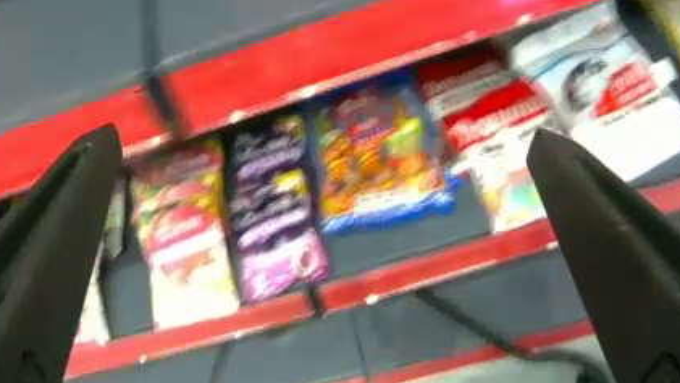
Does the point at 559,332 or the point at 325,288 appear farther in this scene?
the point at 559,332

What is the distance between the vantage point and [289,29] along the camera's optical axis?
0.297 meters

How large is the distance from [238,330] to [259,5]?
481 millimetres

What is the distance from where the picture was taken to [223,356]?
1028 mm

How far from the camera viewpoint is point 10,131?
31.6 centimetres

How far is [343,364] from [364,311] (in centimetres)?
10.5

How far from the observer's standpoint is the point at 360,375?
0.988m

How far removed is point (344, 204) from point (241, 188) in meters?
0.160

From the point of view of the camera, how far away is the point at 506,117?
0.662 m

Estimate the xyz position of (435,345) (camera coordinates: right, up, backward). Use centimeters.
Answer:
(16.9, -27.7, -99.1)

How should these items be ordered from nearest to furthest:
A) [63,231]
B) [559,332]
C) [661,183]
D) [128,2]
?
[63,231]
[128,2]
[661,183]
[559,332]

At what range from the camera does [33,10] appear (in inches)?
14.55

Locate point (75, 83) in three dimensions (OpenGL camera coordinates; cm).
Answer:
(-16.5, 6.7, -31.3)

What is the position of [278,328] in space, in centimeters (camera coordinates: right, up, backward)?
(-12.1, -26.7, -103.2)

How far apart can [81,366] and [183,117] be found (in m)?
0.546

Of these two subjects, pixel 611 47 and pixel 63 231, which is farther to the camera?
pixel 611 47

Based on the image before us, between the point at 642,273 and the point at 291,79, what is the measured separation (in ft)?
0.811

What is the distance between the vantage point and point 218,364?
1.023 meters

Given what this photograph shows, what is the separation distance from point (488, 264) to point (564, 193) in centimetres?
57.9

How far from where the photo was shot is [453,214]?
659 mm

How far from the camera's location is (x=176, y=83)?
308 mm

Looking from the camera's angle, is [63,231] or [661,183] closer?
[63,231]

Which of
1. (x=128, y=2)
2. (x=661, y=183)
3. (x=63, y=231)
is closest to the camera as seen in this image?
(x=63, y=231)
